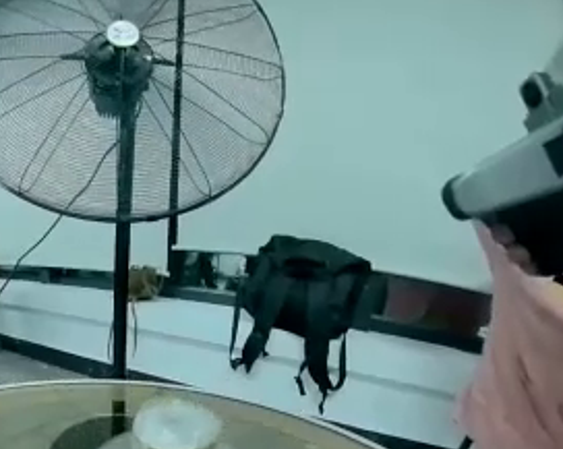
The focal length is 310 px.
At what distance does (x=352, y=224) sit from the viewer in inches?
54.53

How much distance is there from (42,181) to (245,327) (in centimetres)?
85.0

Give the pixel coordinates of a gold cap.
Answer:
(172,447)

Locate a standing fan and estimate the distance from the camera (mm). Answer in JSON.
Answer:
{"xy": [112, 71], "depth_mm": 664}

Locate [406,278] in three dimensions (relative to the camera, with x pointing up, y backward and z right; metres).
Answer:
(-0.197, -1.358, 0.525)

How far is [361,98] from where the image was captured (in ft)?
4.612

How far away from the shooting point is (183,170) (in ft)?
2.329

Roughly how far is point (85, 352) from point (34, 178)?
105.7cm

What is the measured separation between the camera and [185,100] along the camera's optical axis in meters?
0.746

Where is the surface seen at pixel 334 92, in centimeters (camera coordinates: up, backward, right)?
(55.3, -142.2, 23.4)

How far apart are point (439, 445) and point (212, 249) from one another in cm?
128.8

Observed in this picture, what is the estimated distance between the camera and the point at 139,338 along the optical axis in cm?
116.6

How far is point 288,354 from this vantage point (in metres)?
1.109

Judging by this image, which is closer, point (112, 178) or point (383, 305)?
point (112, 178)

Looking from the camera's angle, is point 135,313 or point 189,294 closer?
point 135,313

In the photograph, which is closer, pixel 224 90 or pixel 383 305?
pixel 224 90

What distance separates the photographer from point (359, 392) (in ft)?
3.675

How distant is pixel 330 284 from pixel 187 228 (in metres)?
0.726

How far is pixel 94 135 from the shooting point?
0.647m
